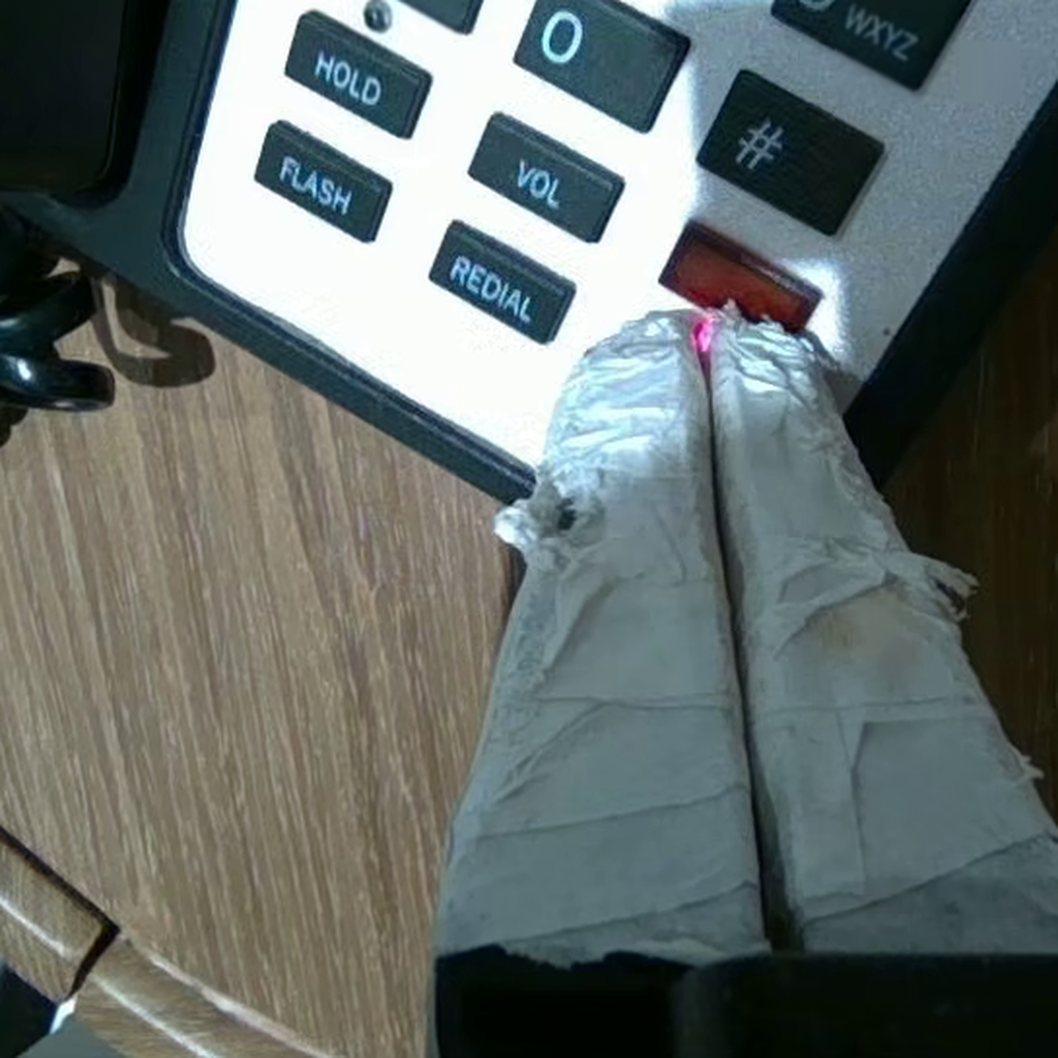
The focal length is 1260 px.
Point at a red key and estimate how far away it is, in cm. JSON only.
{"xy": [740, 274], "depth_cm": 11.9}
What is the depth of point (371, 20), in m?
0.121
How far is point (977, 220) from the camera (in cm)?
11.0
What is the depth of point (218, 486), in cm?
18.9
